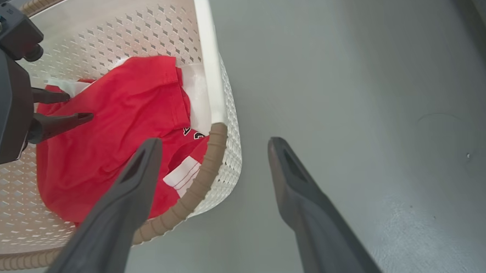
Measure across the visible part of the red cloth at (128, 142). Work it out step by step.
True size ≈ 20.5 cm
Opposite edges: (37, 180), (189, 118)
Apparent size = √((189 - 37)² + (180 - 118)²) = 164 px
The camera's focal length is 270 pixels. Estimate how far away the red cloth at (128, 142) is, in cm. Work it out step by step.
Depth = focal length · true size / apparent size = 270 · 20.5 / 164 = 33.8 cm
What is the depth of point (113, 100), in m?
0.32
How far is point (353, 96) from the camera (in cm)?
29.5
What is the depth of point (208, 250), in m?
0.30
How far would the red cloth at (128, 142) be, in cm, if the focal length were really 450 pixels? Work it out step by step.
Depth = focal length · true size / apparent size = 450 · 20.5 / 164 = 56.2 cm
